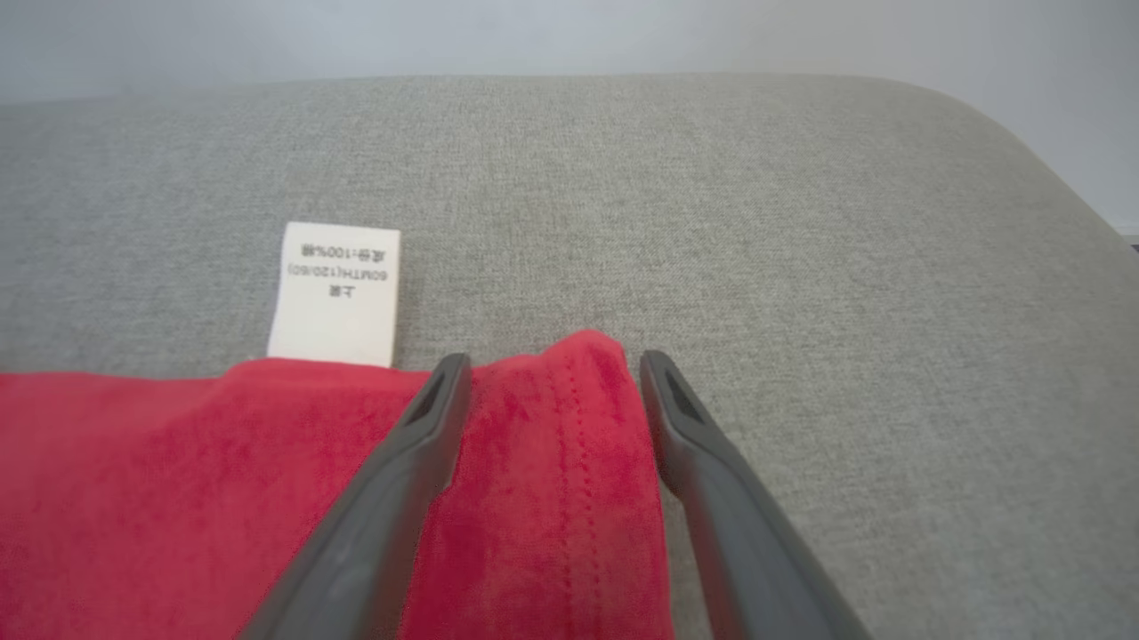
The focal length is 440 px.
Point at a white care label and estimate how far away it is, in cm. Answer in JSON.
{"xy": [338, 294], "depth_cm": 10.0}
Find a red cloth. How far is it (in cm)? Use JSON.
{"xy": [175, 476], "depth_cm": 8.3}
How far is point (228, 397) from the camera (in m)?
0.089
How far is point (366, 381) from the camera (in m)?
0.096
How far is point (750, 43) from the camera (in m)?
0.338
